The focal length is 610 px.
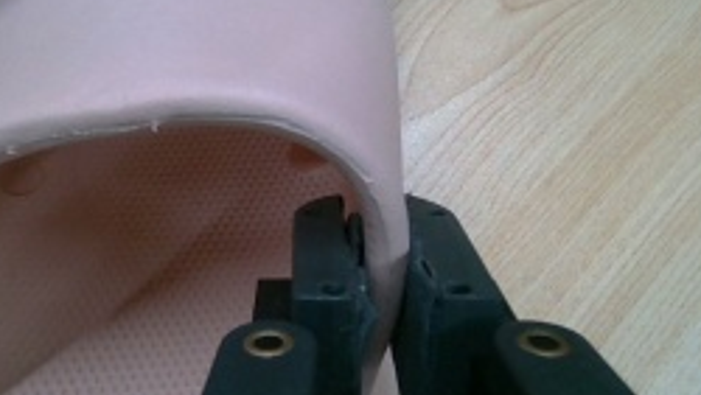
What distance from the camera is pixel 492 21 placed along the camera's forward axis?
19.1 centimetres

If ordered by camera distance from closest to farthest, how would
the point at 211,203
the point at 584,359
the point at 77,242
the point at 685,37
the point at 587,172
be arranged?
the point at 584,359 < the point at 77,242 < the point at 211,203 < the point at 587,172 < the point at 685,37

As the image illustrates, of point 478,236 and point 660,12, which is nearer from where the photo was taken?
point 478,236

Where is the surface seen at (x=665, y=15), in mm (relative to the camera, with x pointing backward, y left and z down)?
(-201, -99, -57)

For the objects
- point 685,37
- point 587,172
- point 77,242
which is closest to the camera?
point 77,242

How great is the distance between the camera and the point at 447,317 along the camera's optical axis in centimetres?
7.7

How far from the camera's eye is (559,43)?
19.0 cm

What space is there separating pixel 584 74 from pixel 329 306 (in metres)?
0.141

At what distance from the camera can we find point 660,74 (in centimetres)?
19.0

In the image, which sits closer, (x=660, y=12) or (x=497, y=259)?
(x=497, y=259)

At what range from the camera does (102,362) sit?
0.122 metres

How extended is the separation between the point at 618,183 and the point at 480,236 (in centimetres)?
4.3

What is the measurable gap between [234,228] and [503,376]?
3.62 inches

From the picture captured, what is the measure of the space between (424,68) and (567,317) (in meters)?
0.079

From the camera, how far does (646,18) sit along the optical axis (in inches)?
7.84

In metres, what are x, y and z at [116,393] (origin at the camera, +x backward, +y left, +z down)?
(-0.119, 0.047, 0.040)

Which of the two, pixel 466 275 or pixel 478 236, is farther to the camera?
pixel 478 236

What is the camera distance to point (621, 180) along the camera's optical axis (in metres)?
0.171

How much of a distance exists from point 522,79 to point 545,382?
132 millimetres

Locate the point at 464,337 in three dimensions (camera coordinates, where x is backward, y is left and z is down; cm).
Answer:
(-7.7, -1.4, 1.8)

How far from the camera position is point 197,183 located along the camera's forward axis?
0.147 metres

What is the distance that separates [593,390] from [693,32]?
17.3 cm

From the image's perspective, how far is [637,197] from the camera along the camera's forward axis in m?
0.169
